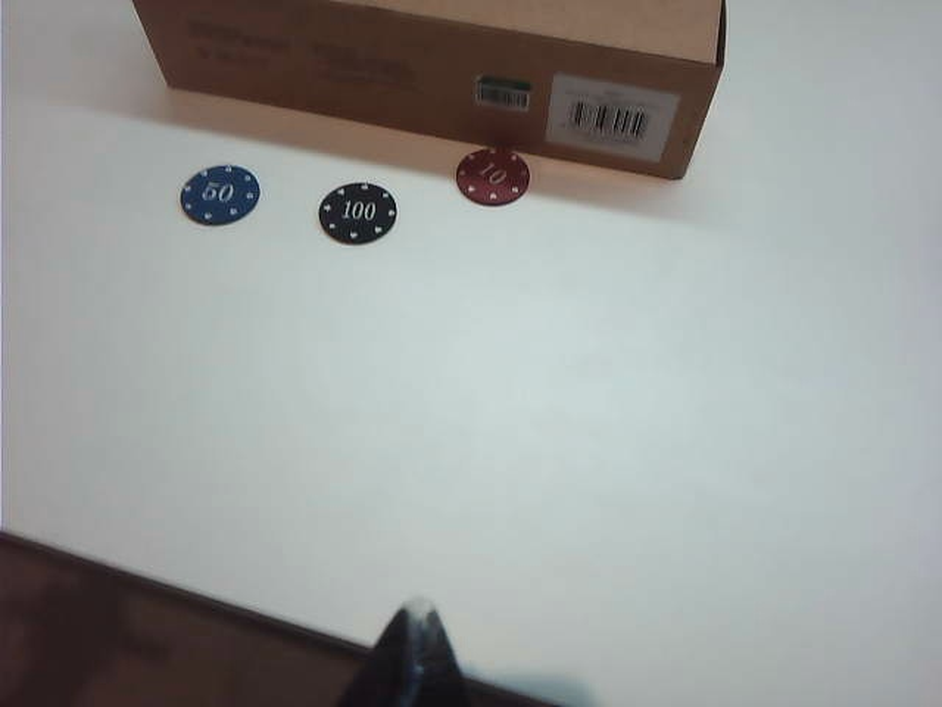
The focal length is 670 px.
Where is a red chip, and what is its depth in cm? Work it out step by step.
Pixel: (492, 173)
Edge pixels: (455, 176), (529, 176)
Size in the image = 529 − 455 = 74 px
Real size ≈ 3.8 cm
Distance from the camera = focal length × real size ÷ size in the image = 670 × 3.8 ÷ 74 = 34.4 cm
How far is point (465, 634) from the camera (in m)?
0.237
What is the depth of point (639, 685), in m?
0.230
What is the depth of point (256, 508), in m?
0.259
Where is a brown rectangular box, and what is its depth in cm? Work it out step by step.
Pixel: (426, 61)
Edge pixels: (187, 89), (714, 89)
Size in the image = 714 − 187 = 527 px
Real size ≈ 28.0 cm
Distance from the camera = focal length × real size ÷ size in the image = 670 × 28.0 ÷ 527 = 35.6 cm
